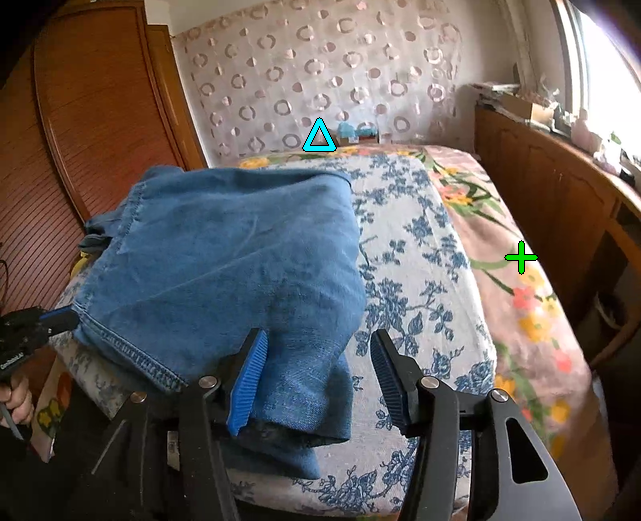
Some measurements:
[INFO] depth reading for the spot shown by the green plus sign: 0.57 m
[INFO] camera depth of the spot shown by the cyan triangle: 1.91 m
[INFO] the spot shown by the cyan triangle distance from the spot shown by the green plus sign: 1.87 m
